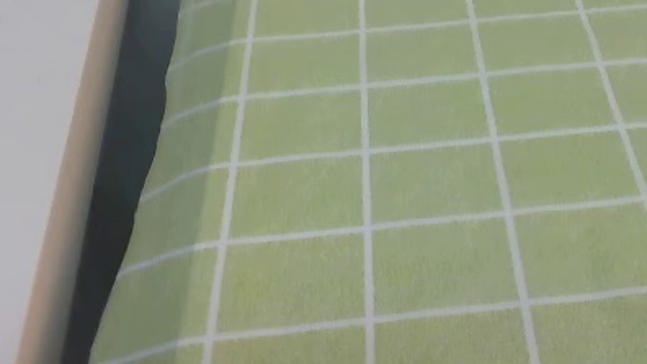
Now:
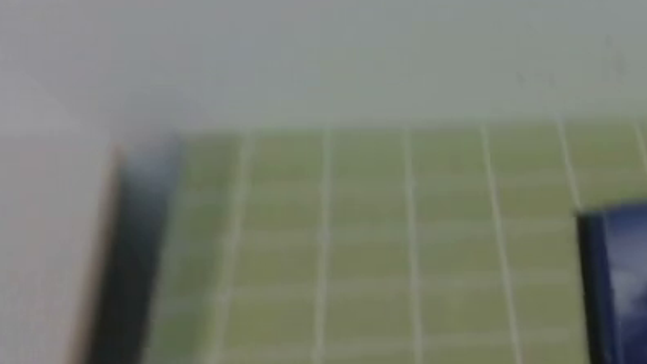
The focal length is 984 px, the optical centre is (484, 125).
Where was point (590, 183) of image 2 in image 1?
out of view
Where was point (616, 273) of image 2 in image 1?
out of view
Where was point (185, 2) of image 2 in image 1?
out of view
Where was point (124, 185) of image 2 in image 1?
out of view
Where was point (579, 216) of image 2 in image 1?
out of view
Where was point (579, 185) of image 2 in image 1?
out of view
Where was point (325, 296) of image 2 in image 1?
out of view
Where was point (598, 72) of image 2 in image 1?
out of view
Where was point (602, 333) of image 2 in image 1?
out of view
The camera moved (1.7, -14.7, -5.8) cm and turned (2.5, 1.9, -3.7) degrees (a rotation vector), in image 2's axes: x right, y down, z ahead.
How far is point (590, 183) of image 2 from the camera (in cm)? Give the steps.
Same point in image 1: out of view, so can't triangulate
Depth ≈ 64.0 cm
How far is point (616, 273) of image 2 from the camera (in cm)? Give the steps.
Same point in image 1: out of view, so can't triangulate
Depth ≈ 56.6 cm
